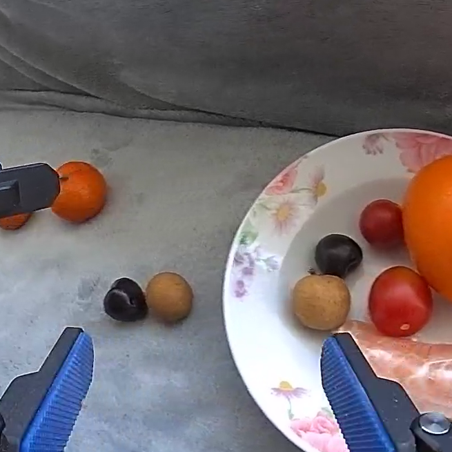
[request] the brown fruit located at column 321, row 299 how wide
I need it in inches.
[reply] 1.1
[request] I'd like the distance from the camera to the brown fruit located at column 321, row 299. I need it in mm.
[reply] 187
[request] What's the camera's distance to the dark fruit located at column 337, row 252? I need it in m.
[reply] 0.208
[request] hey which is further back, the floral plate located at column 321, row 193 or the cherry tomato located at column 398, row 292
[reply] floral plate
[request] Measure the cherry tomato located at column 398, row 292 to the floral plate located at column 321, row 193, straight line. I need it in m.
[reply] 0.073
